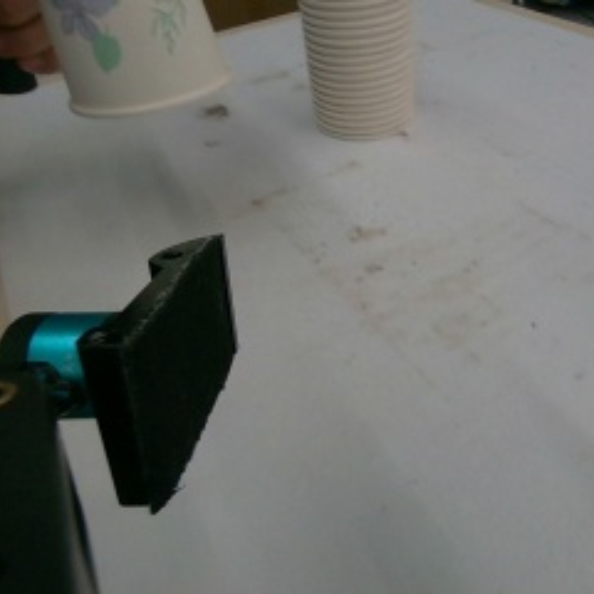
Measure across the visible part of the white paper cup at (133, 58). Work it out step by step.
Real size ≈ 6.1 cm
Edge pixels: (60, 58), (221, 58)
Apparent size = 221 - 60 = 161 px
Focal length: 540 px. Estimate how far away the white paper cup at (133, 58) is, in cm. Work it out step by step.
Depth = focal length · real size / apparent size = 540 · 6.1 / 161 = 20.5 cm
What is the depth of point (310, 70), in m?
0.363
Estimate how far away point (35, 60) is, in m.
0.273
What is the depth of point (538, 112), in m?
0.389
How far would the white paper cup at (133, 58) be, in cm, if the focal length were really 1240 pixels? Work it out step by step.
Depth = focal length · real size / apparent size = 1240 · 6.1 / 161 = 47.0 cm
